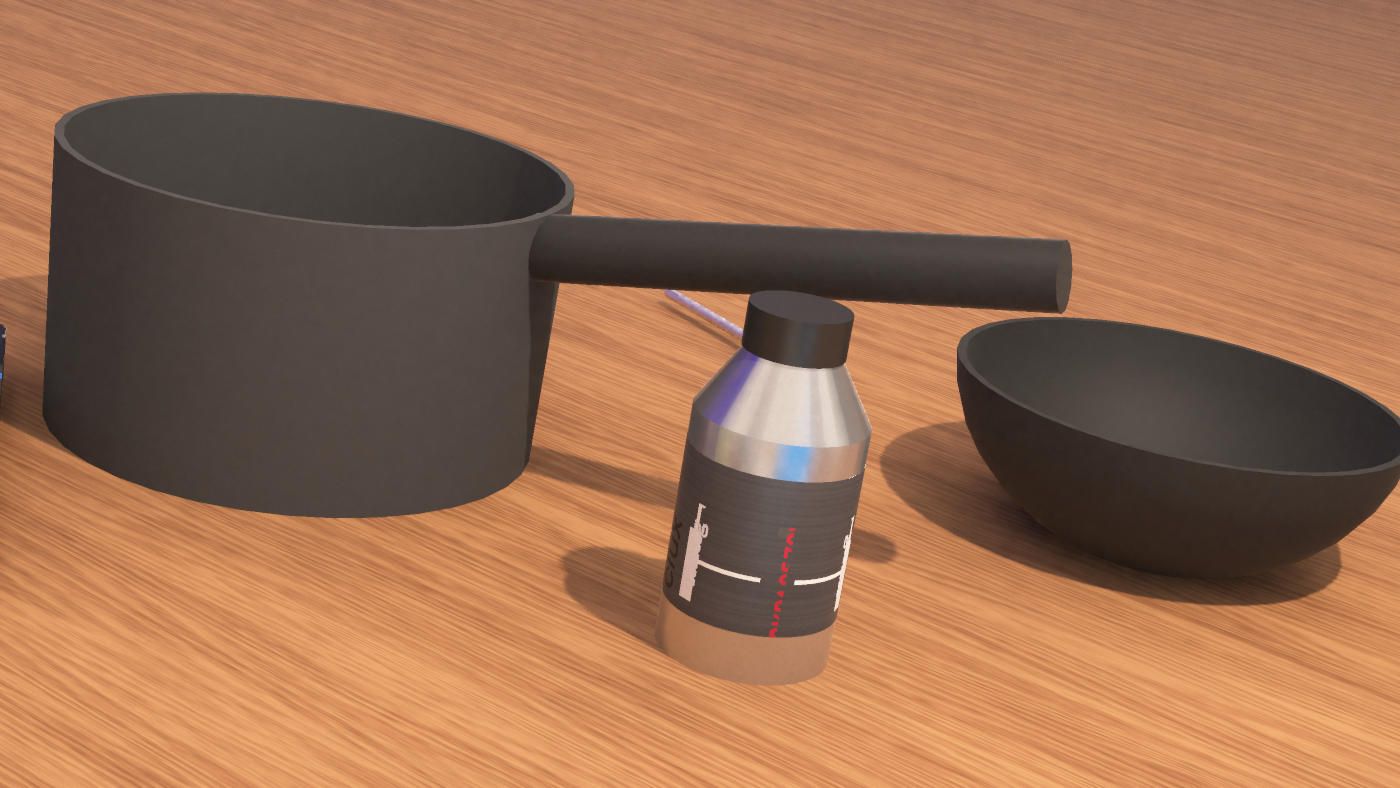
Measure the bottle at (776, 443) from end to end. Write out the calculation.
True size ~ 11.2 cm
Edge pixels: (734, 681), (804, 293)
Size in pixels = sqrt((804 - 734)**2 + (681 - 293)**2) = 394 px
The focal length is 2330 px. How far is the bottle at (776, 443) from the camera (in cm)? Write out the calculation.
Depth = focal length * true size / size in pixels = 2330 * 11.2 / 394 = 66.2 cm
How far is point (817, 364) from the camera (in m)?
0.642
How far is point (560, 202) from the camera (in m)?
0.761
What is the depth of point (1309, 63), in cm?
205.0
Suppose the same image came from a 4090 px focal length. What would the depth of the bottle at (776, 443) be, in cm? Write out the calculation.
Depth = focal length * true size / size in pixels = 4090 * 11.2 / 394 = 116.3 cm
